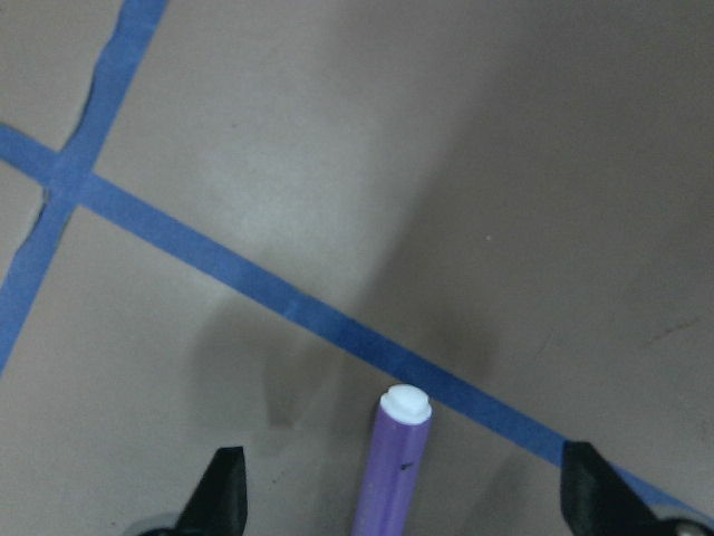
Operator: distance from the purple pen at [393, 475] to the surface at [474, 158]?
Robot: 9.4 cm
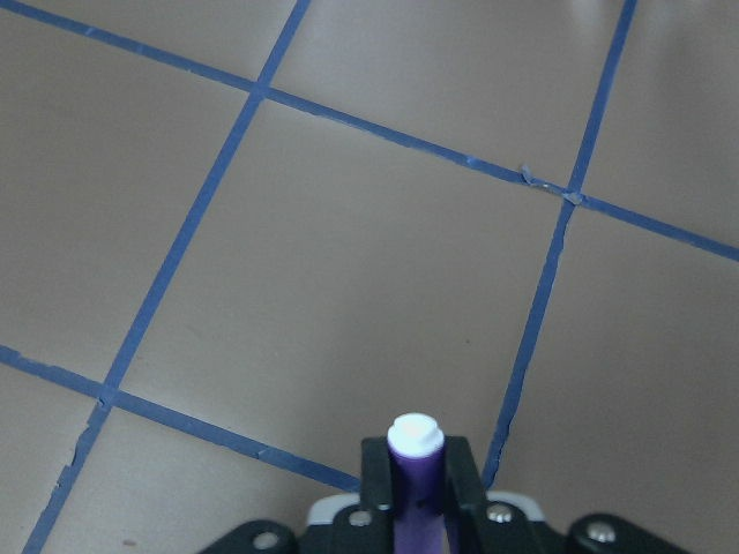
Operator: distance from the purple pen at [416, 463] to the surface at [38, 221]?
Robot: 34.0 cm
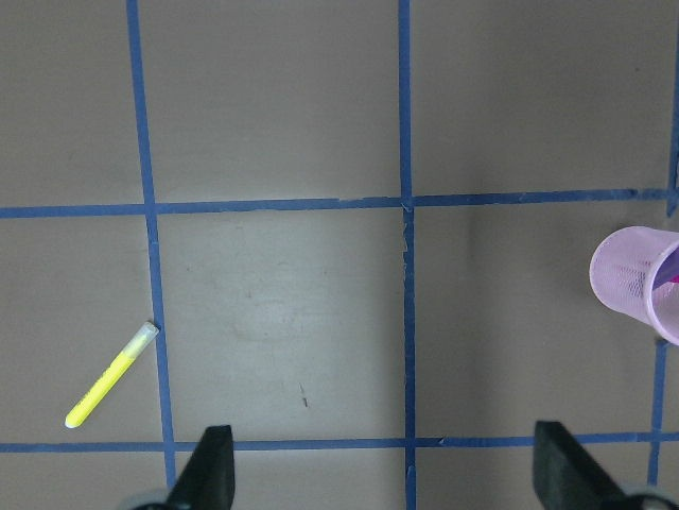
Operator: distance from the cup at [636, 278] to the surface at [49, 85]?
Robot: 53.0 cm
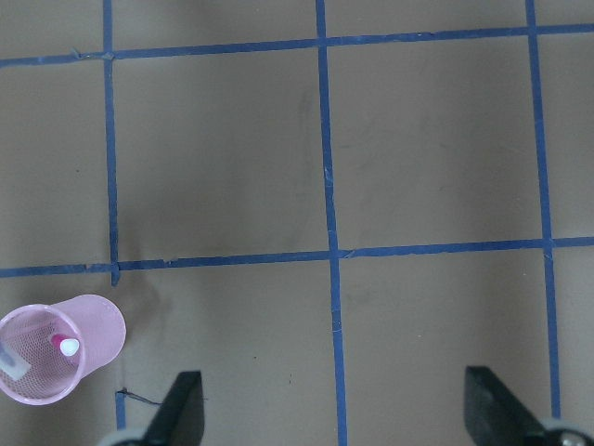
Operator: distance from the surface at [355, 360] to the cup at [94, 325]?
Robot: 27.4 cm
